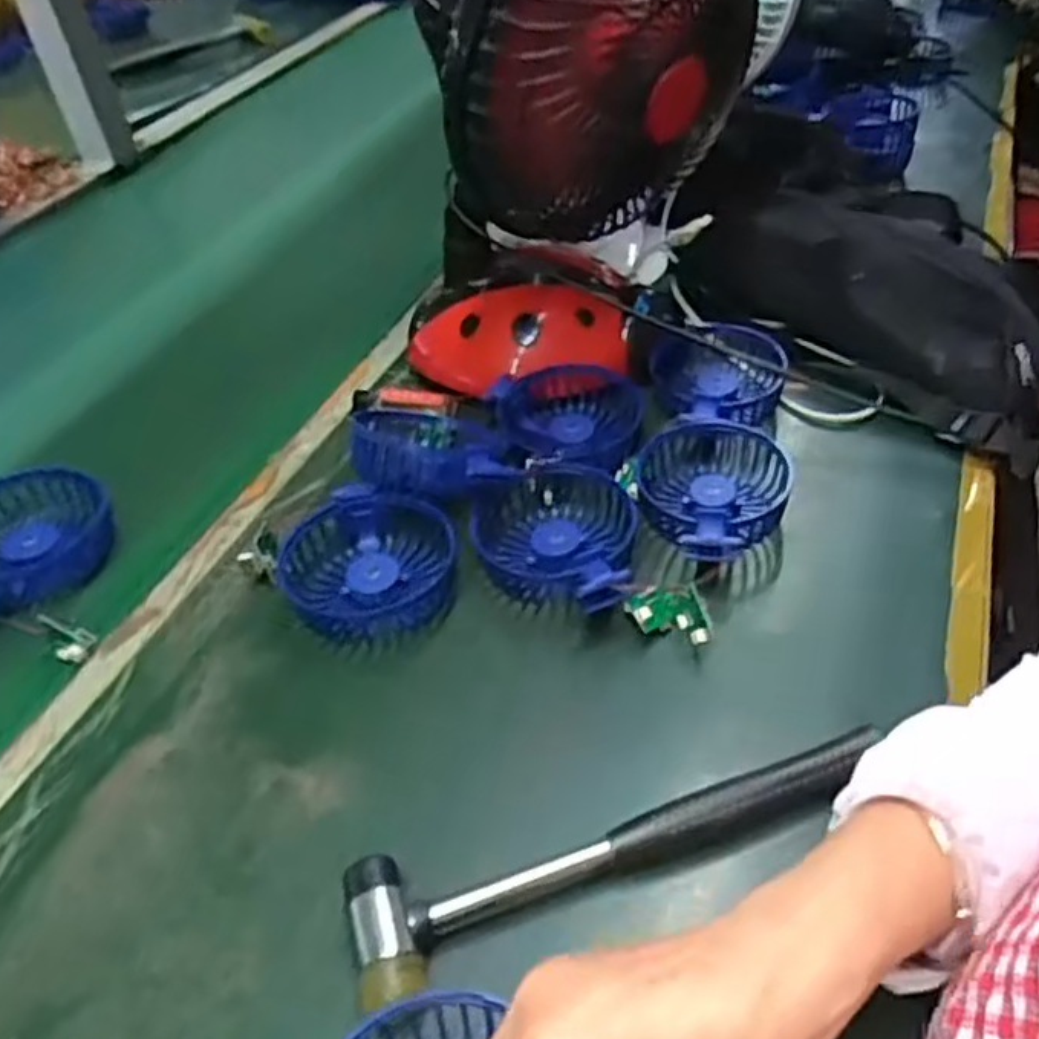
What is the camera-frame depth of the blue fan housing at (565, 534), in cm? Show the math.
Edge pixels: (469, 534), (638, 534)
True span across the line of sight ~ 9.3 cm
Apparent span = 638 - 469 = 169 px
Focal length ~ 970 px
Depth = focal length * true span / apparent span = 970 * 9.3 / 169 = 53.4 cm
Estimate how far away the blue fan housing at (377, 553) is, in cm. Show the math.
Edge pixels: (275, 563), (457, 563)
True span across the line of sight ~ 10.0 cm
Apparent span = 457 - 275 = 182 px
Depth = focal length * true span / apparent span = 970 * 10.0 / 182 = 53.3 cm
